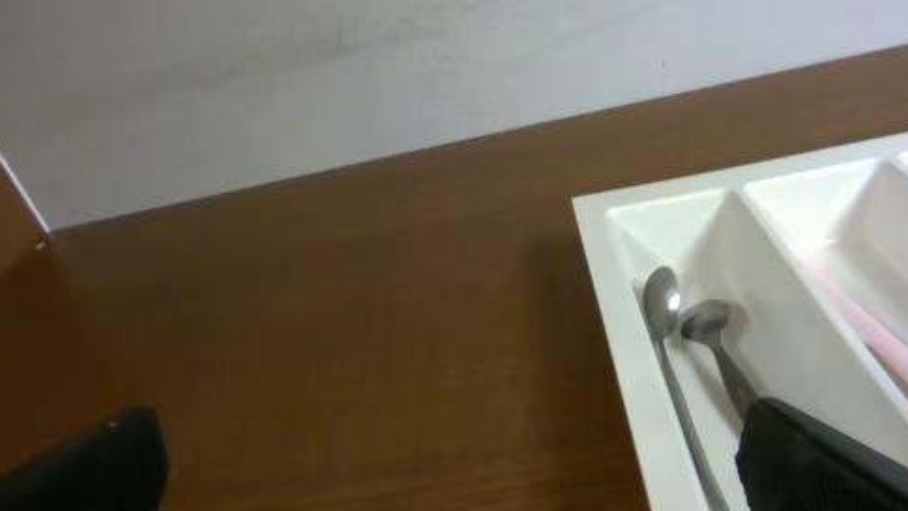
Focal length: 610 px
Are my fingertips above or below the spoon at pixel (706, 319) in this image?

below

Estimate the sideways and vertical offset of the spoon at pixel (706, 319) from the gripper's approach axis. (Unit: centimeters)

13.2 centimeters right, then 11.6 centimeters down

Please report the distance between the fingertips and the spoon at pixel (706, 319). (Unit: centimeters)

26.2 centimeters

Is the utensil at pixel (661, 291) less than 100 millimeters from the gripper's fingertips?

no

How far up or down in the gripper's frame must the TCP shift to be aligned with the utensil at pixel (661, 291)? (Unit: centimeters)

10.7 centimeters down

